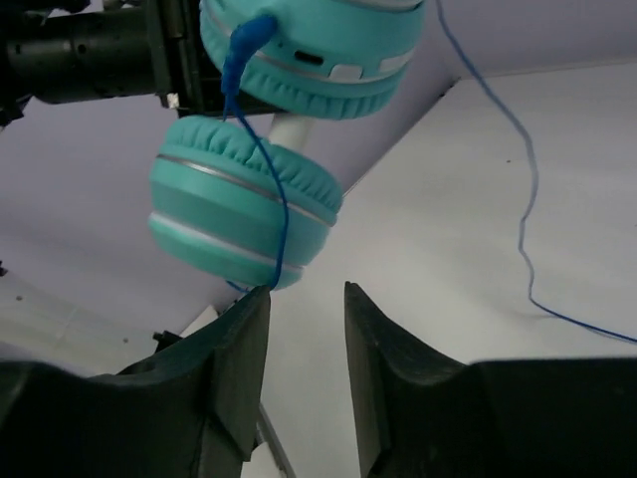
The left-right offset of the headphones with respect to the end effector is 9 mm right.
Horizontally, the ear cup at pixel column 217, row 214 is offset from the gripper to the left.
The forward distance from the fingertips along the gripper's pointing direction to the headphones is 38 mm.
Ignoring sideways offset, the ear cup at pixel column 217, row 214 is ahead of the fingertips along the gripper's axis by 11 mm.
